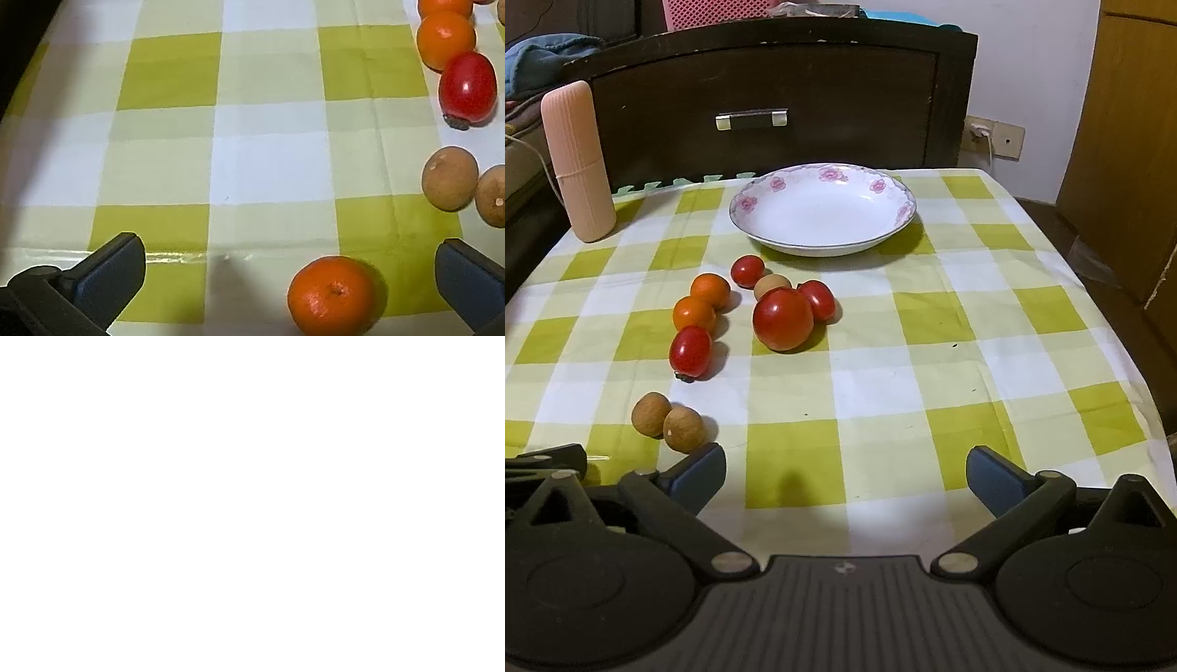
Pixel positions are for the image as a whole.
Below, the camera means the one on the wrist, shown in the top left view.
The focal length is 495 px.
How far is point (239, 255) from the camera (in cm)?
20.7
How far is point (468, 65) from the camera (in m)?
0.231
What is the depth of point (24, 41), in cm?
29.2
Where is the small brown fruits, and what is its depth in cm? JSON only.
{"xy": [450, 178], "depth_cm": 20.6}
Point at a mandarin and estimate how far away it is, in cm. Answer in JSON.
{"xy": [332, 299], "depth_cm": 16.9}
